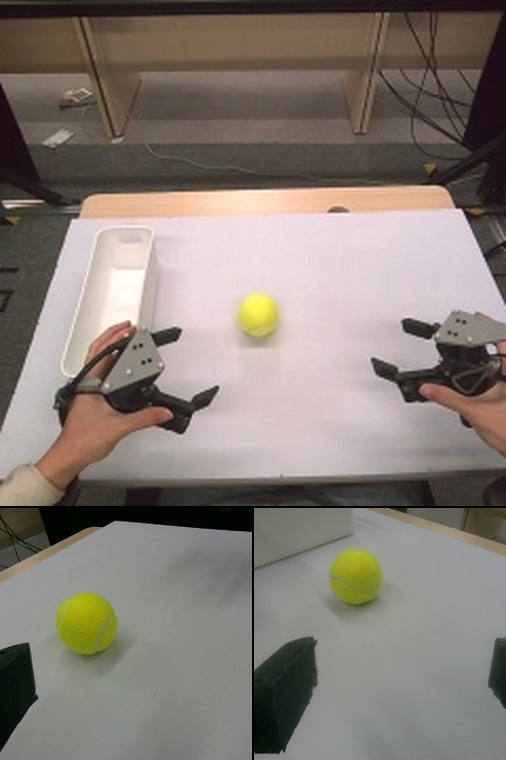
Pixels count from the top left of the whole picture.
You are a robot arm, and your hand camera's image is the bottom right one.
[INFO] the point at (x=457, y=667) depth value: 23.2 centimeters
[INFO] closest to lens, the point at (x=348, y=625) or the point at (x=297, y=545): the point at (x=348, y=625)
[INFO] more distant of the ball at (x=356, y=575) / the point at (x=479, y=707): the ball at (x=356, y=575)
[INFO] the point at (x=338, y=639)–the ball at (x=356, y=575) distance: 7.6 centimeters
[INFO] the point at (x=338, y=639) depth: 26.2 centimeters
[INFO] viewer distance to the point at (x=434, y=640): 25.9 centimeters
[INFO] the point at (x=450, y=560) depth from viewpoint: 39.2 centimeters
